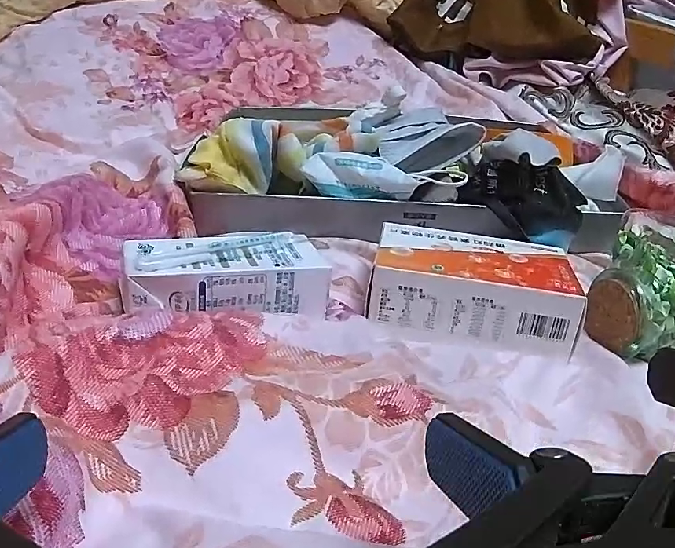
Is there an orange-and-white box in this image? Yes
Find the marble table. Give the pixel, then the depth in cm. No marble table in view, so I can't say.
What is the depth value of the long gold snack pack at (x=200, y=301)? No long gold snack pack in view, so I can't say.
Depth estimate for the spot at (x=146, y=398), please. About 22 cm
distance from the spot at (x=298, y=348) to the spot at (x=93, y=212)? About 20 cm
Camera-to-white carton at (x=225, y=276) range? About 31 cm
